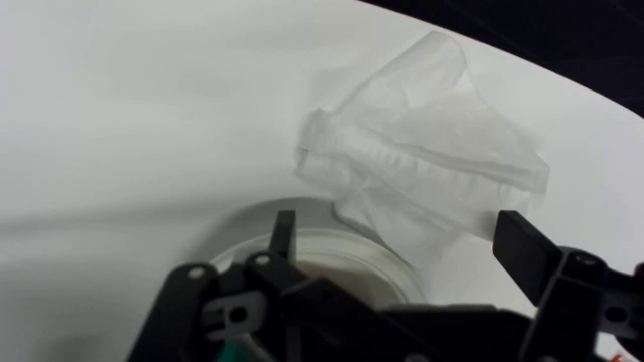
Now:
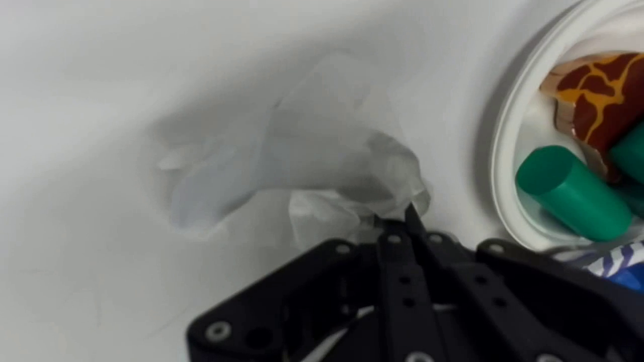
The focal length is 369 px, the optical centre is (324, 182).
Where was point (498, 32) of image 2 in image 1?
[197, 222]
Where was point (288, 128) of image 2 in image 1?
out of view
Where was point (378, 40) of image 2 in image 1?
[75, 192]
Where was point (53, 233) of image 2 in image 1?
out of view
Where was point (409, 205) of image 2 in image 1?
on the gripper
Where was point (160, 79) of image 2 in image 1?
out of view
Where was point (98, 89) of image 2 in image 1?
out of view
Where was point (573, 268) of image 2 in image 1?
on the gripper
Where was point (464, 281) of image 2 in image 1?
on the gripper
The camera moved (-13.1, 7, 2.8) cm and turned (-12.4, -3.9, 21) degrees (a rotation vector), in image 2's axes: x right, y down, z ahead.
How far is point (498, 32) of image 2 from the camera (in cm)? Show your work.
Same point in image 1: (197, 222)
Lens distortion: small
Without the rotation = (197, 222) rotated by (12.4, 3.9, -21) degrees = (233, 181)
Parallax in x = 233 - 498 = -265 px
Pixels from centre = 233 - 324 = -91 px
Depth = (focal length * move right - pixels from centre * move ahead) / parallax = (369 * (-13.1) - (-91) * 2.8) / (-265) = (-4833.9 - (-254.8)) / (-265) = -4579.1 / (-265) = 17.3 cm
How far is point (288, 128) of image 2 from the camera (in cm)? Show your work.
Same point in image 1: out of view, so can't triangulate
Depth by eye ~ 16.3 cm
